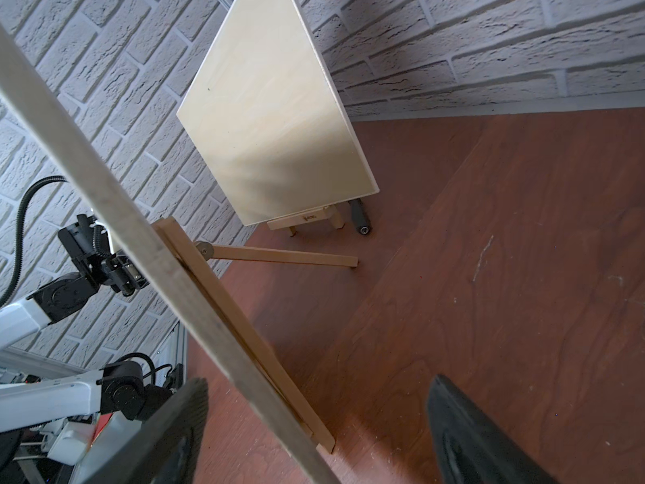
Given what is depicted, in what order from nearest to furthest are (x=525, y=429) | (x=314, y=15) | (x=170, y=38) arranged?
(x=525, y=429) → (x=314, y=15) → (x=170, y=38)

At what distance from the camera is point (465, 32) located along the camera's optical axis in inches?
13.73

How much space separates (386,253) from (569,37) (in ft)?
0.944

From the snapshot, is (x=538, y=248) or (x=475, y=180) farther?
(x=475, y=180)

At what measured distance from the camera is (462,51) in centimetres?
37.1

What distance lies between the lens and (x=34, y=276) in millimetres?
663

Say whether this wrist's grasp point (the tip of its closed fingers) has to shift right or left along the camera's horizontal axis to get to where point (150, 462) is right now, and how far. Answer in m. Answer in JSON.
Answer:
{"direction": "left", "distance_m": 0.040}

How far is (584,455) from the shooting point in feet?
0.583

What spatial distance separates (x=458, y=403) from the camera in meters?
0.079

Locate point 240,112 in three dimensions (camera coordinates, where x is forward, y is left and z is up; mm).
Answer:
(447, 136, 201)

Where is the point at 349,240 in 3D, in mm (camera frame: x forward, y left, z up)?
(459, -44, 2)

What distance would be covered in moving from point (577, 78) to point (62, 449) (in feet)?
3.526

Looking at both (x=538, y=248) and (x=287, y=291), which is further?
(x=287, y=291)

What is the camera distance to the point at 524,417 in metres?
0.206

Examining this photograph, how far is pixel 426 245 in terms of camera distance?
345 millimetres

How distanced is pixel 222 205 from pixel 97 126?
1.062 feet

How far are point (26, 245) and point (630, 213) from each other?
1044 millimetres

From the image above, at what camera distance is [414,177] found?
16.57 inches

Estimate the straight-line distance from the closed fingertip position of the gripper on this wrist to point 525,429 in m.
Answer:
0.199

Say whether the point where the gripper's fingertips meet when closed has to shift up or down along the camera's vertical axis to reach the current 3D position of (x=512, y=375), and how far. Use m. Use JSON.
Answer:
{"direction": "down", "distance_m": 0.051}

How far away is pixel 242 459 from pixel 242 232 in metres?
0.571

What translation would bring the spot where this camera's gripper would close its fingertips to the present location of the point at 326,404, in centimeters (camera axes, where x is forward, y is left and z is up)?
(24.3, -0.5, -13.8)

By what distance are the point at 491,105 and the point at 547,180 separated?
161mm

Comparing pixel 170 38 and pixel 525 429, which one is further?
pixel 170 38

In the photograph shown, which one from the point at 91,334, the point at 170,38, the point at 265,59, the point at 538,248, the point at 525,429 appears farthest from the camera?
the point at 91,334

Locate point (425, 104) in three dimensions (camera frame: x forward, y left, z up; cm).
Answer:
(48.5, -18.3, 23.0)

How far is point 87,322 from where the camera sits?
736 mm
